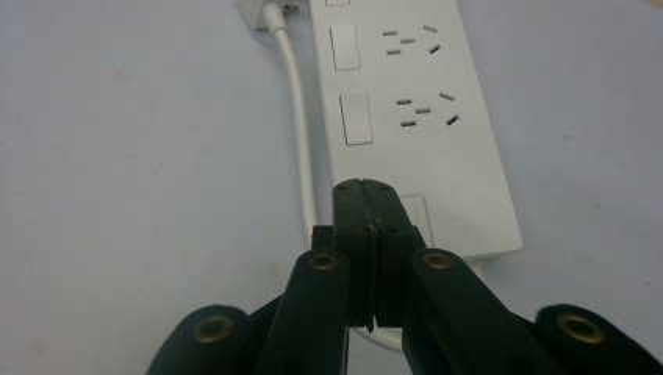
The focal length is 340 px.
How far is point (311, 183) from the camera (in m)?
0.179
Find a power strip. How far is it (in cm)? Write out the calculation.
Position in the image: (410, 138)
Opposite edges: (328, 148), (483, 106)
Size in the image = √((483 − 328)² + (148 − 106)²) = 161 px
Physical size ≈ 8.3 cm
Distance = focal length × physical size ÷ size in the image = 340 × 8.3 ÷ 161 = 17.5 cm
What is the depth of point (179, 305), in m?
0.172
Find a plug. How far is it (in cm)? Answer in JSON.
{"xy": [254, 16], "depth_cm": 20.7}
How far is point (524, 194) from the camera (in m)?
0.187
